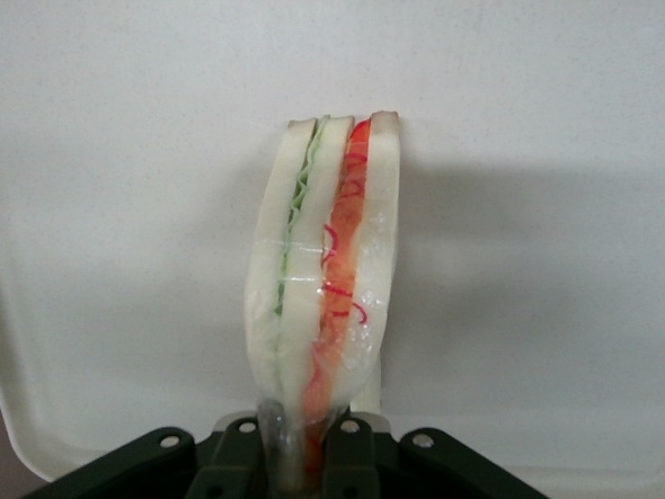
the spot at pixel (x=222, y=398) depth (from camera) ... 24cm.
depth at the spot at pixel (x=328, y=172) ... 15cm.
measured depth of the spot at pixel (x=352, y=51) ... 18cm.
